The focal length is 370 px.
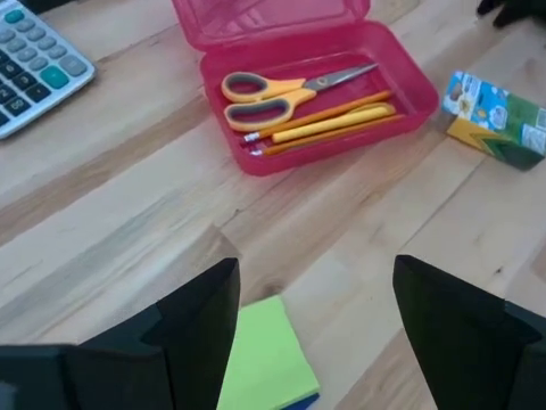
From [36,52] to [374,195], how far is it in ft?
1.20

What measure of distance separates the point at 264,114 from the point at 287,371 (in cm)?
24.4

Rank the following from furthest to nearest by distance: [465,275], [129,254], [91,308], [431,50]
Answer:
[431,50]
[465,275]
[129,254]
[91,308]

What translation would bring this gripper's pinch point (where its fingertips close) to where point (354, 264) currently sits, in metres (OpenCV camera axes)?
(0.059, 0.033, 0.215)

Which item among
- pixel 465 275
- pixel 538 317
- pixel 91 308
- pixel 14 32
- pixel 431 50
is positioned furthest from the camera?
pixel 431 50

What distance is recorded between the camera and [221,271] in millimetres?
94

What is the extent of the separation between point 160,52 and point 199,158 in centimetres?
14.8

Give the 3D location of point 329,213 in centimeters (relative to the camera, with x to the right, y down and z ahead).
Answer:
(5.3, 0.8, 34.4)

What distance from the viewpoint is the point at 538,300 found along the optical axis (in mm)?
326

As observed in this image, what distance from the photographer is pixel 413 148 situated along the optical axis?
390 mm

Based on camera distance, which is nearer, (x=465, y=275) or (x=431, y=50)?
(x=465, y=275)

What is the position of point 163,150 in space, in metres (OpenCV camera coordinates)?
(-0.105, -0.052, 0.356)

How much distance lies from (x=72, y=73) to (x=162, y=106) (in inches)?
3.63

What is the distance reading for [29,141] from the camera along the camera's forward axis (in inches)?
13.56

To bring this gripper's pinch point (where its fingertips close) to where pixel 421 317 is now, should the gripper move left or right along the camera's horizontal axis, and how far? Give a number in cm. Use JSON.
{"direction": "right", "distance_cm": 2.3}

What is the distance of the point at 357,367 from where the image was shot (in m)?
0.28

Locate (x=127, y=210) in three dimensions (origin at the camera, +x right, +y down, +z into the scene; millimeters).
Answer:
(-127, 5, 325)

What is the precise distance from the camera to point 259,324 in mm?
283

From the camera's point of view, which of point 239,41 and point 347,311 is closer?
point 347,311

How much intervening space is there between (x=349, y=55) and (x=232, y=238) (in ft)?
0.89

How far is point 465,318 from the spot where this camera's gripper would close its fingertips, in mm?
47

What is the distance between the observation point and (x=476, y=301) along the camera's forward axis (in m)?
0.07

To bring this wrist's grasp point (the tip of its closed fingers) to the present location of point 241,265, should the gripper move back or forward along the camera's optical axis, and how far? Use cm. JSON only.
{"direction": "forward", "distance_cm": 20.4}

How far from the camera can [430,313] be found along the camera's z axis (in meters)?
0.08

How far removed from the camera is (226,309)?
0.09 meters

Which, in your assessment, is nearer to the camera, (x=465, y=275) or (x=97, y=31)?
(x=465, y=275)

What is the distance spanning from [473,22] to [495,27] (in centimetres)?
3.2
